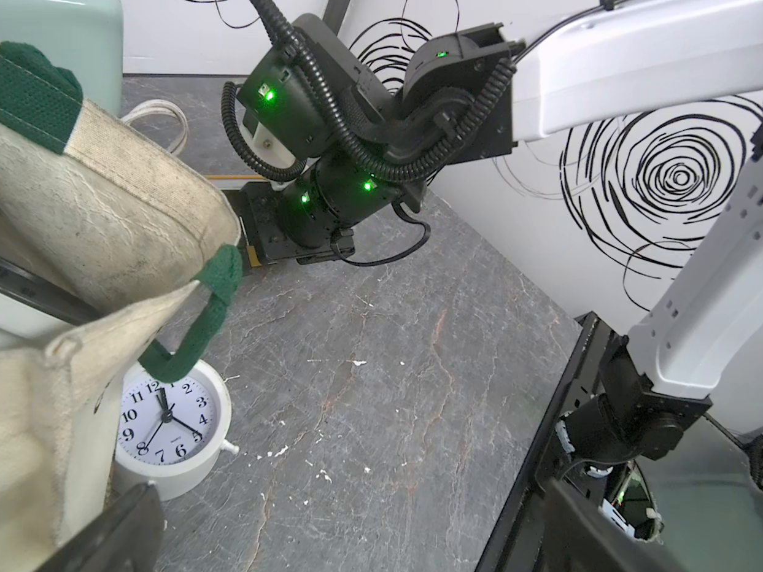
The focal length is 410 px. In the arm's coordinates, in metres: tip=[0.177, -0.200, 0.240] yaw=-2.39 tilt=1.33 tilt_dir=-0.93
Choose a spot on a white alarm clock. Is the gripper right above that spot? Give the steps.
White alarm clock: pixel (174, 417)
Where the gripper would land: below the picture
Error right in the picture ≈ -0.044 m
Error up in the picture ≈ 0.112 m
Picture right, in the arm's axes = (cos(yaw), sin(yaw)) = (cos(-2.39), sin(-2.39)) = (-0.731, -0.683)
Picture up, in the arm's axes = (-sin(yaw), cos(yaw)) = (0.683, -0.731)
Move = error right × picture right + error up × picture up = -0.044 × (-0.731, -0.683) + 0.112 × (0.683, -0.731) = (0.109, -0.052) m
Goal = tip + move = (0.177, -0.200) + (0.109, -0.052) = (0.286, -0.252) m
Length of the move = √(0.109² + (-0.052)²) = 0.121 m
Lined up (within 0.02 m)? 0.121 ≥ 0.02, so no
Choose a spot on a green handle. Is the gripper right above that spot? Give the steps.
Green handle: pixel (166, 366)
Where the gripper would land: below the picture
Error right in the picture ≈ -0.055 m
Error up in the picture ≈ 0.089 m
Picture right, in the arm's axes = (cos(yaw), sin(yaw)) = (cos(-2.39), sin(-2.39)) = (-0.731, -0.683)
Picture up, in the arm's axes = (-sin(yaw), cos(yaw)) = (0.683, -0.731)
Move = error right × picture right + error up × picture up = -0.055 × (-0.731, -0.683) + 0.089 × (0.683, -0.731) = (0.101, -0.027) m
Goal = tip + move = (0.177, -0.200) + (0.101, -0.027) = (0.278, -0.227) m
Length of the move = √(0.101² + (-0.027)²) = 0.105 m
Lined up (within 0.02 m)? 0.105 ≥ 0.02, so no
